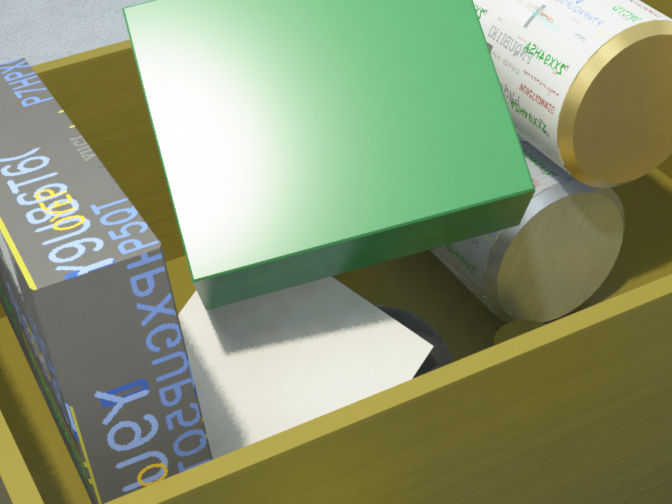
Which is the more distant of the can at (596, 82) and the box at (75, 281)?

The can.

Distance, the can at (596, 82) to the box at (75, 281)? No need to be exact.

23 cm.

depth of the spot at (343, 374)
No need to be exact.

48 cm.

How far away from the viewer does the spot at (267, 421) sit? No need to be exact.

48 cm.

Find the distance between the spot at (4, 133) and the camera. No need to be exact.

46 cm.

